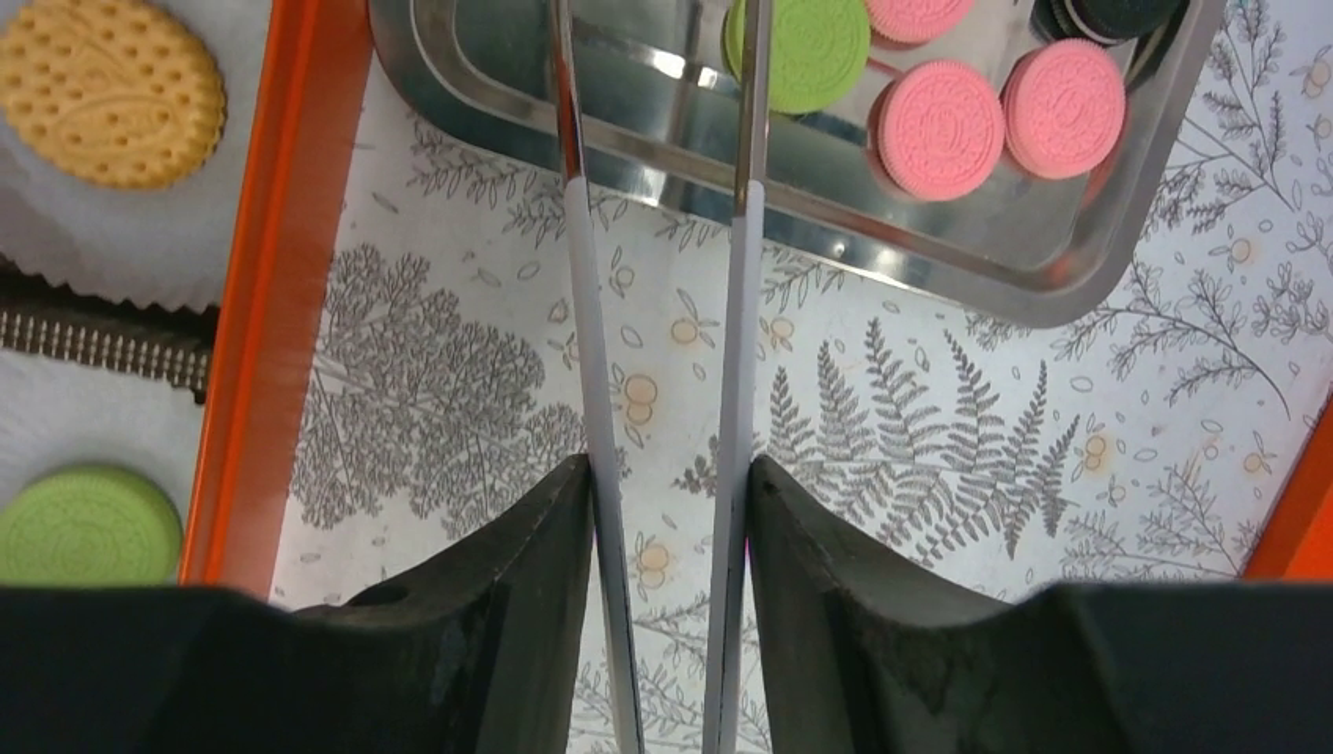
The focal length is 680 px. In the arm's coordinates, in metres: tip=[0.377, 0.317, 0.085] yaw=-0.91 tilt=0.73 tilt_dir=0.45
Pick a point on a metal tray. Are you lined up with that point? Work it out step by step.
Metal tray: pixel (1020, 250)
Going straight down, the gripper lands at: (627, 402)
Error right in the image ~ 0.142 m
Error up in the image ~ 0.051 m
Image right, in the arm's axes = (cos(yaw), sin(yaw)) = (cos(-0.91), sin(-0.91)) = (0.614, -0.790)
Image up, in the arm's axes = (-sin(yaw), cos(yaw)) = (0.790, 0.614)
Move = error right * image right + error up * image up = 0.142 * (0.614, -0.790) + 0.051 * (0.790, 0.614) = (0.127, -0.081) m
New position = tip + move = (0.377, 0.317) + (0.127, -0.081) = (0.504, 0.236) m
Length of the move = sqrt(0.127**2 + (-0.081)**2) = 0.151 m
Lined up (within 0.02 m)? 0.151 >= 0.02, so no
